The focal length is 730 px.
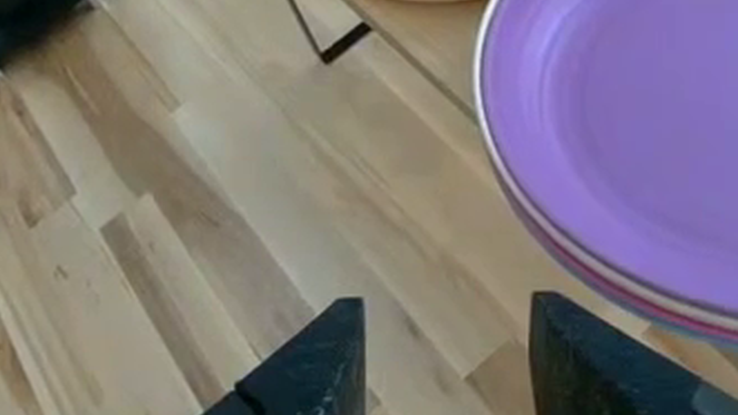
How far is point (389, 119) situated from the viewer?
0.500 m

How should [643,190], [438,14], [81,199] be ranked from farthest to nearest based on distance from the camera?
[81,199]
[438,14]
[643,190]

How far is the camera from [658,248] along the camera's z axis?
0.213 meters

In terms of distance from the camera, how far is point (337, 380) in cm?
7.7

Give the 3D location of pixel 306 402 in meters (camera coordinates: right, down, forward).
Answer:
(-0.006, 0.019, 0.071)

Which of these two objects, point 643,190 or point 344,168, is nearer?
point 643,190

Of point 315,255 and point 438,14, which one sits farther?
point 315,255

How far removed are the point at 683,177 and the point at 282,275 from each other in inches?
11.28

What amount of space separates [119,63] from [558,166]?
45.5cm

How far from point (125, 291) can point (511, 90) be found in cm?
33.5

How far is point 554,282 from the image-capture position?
42.0 cm

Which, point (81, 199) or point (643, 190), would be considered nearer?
point (643, 190)

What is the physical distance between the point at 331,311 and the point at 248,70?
0.479 m

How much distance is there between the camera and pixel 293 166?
50.4 centimetres

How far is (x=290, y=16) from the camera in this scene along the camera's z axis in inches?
22.34

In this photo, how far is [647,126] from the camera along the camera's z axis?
25.0 centimetres

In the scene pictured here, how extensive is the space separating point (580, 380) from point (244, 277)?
0.406 meters

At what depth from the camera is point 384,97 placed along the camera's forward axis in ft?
1.674

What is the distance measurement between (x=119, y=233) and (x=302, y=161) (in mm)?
140

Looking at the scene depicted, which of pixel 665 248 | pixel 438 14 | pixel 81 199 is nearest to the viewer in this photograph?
pixel 665 248

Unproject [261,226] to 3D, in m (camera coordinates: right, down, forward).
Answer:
(-0.072, 0.013, 0.488)

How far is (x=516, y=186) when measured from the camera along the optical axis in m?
0.227

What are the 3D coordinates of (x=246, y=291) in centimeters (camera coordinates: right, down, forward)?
(-7.9, 5.4, 46.9)
